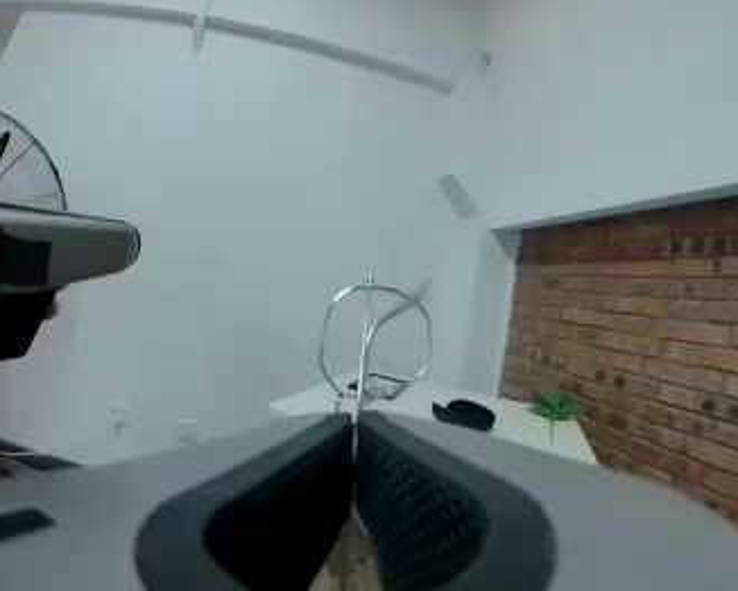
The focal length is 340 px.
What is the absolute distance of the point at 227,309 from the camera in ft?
4.29

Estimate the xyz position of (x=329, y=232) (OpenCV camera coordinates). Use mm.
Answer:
(-166, -266, 1404)

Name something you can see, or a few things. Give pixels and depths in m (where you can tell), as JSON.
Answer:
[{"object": "dark glasses case", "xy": [467, 413]}, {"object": "green plant", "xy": [551, 404], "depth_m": 0.987}, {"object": "white table", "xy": [510, 426], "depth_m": 0.919}]

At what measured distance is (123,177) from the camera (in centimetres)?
113.4

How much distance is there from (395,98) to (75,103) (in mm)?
1472

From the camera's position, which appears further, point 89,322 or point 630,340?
point 89,322

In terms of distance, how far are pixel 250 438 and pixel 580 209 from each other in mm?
1185

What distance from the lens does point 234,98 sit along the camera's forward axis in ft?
4.06

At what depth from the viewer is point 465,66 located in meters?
1.48

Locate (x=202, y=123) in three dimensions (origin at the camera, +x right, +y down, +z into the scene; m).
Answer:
(-0.699, -0.705, 1.209)

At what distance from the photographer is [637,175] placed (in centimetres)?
78.2

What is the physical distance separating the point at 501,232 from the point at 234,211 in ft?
3.79

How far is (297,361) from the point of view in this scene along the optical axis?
1399mm

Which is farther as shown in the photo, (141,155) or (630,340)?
(141,155)

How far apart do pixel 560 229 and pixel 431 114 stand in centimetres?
82.5

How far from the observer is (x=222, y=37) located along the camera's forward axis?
1.19 m

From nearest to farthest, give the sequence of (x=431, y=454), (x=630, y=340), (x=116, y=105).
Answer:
(x=431, y=454) → (x=630, y=340) → (x=116, y=105)

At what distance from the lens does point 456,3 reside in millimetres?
1444
